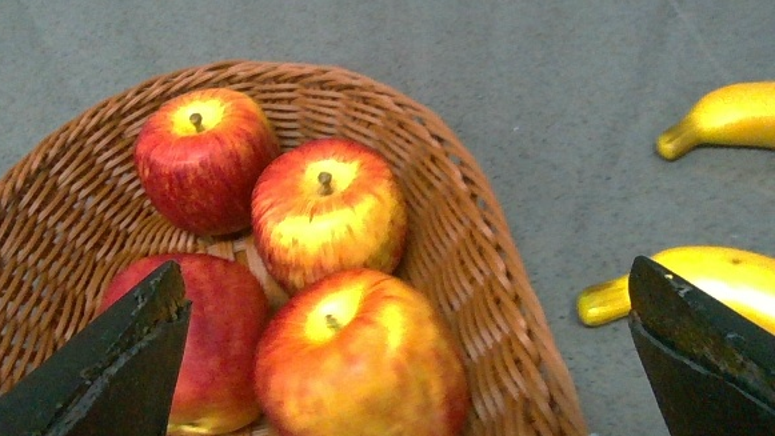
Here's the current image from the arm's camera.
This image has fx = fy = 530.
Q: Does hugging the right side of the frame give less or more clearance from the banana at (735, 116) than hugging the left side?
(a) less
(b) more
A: a
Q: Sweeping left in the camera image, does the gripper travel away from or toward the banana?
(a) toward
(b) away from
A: b
